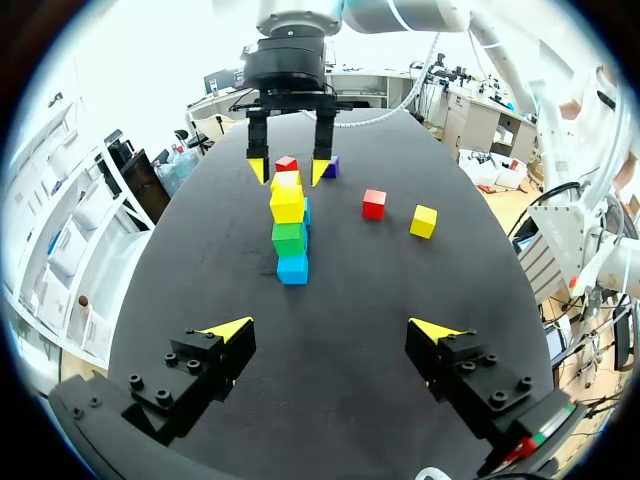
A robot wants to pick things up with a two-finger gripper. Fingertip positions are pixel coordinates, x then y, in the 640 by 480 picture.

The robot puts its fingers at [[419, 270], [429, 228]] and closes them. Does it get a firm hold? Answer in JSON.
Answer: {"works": false, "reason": "finger_hits_object"}

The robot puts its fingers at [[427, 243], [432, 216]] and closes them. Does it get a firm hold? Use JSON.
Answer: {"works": true}

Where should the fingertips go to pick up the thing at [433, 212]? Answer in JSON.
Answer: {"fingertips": [[405, 220], [438, 231]]}

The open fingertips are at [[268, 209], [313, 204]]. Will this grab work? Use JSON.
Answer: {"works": true}

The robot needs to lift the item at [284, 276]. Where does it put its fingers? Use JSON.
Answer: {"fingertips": [[267, 221], [315, 215]]}

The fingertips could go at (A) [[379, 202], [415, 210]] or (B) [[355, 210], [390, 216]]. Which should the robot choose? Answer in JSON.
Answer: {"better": "B", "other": "finger_hits_object"}

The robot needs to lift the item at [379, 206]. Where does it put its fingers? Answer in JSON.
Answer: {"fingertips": [[357, 205], [389, 211]]}

